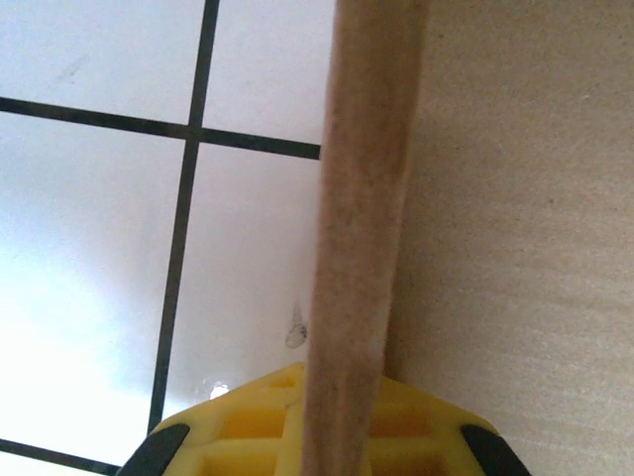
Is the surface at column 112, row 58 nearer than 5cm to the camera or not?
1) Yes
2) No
2) No
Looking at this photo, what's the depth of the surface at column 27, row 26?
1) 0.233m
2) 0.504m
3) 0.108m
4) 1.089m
3) 0.108m
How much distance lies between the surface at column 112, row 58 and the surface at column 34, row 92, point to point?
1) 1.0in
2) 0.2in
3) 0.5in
1) 1.0in
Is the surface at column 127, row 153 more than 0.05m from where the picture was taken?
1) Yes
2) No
1) Yes
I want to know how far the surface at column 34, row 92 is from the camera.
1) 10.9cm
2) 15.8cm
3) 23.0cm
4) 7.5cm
1) 10.9cm
